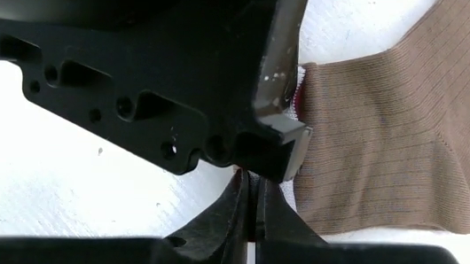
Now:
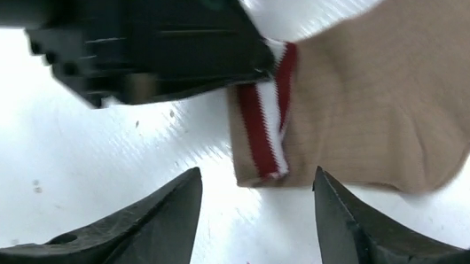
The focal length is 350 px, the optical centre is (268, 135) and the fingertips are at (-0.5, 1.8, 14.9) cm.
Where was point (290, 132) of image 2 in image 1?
[315, 170]
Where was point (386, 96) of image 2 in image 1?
[429, 131]
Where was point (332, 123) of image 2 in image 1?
[370, 161]
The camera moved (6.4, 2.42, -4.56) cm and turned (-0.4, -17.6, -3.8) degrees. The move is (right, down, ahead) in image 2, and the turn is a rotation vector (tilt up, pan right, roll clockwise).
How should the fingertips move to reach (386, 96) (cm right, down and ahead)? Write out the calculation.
In image 1: (429, 131)
Lens distortion: small
Without the rotation = (429, 131) rotated by (0.4, 17.6, 3.8) degrees = (586, 145)
Disparity in x = 586 - 386 = 200 px
Pixels from centre = 586 - 268 = 318 px
Depth = (focal length * move right - pixels from centre * move ahead) / disparity = (350 * 6.4 - 318 * (-4.56)) / 200 = (2240 - (-1450.08)) / 200 = 3690.08 / 200 = 18.5 cm
Right of the camera = (x - centre x) * depth / focal length = (386 - 268) * 18.5 / 350 = 6.2 cm
Down from the camera = (y - centre y) * depth / focal length = (96 - 135) * 18.5 / 350 = -2.1 cm
From the fingertips = (right, down, depth) - fingertips = (6.2, -2.1, 18.5) - (-0.5, 1.8, 14.9) = (6.7, -3.9, 3.6) cm
Between the fingers? no
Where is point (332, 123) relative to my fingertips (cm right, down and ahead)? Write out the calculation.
In image 1: (370, 161)
Lens distortion: small
Without the rotation = (370, 161) rotated by (0.4, 17.6, 3.8) degrees = (500, 174)
Disparity in x = 500 - 332 = 168 px
Pixels from centre = 500 - 268 = 232 px
Depth = (focal length * move right - pixels from centre * move ahead) / disparity = (350 * 6.4 - 232 * (-4.56)) / 168 = (2240 - (-1057.92)) / 168 = 3297.92 / 168 = 19.6 cm
Right of the camera = (x - centre x) * depth / focal length = (332 - 268) * 19.6 / 350 = 3.6 cm
Down from the camera = (y - centre y) * depth / focal length = (123 - 135) * 19.6 / 350 = -0.7 cm
From the fingertips = (right, down, depth) - fingertips = (3.6, -0.7, 19.6) - (-0.5, 1.8, 14.9) = (4.1, -2.5, 4.7) cm
Between the fingers? no
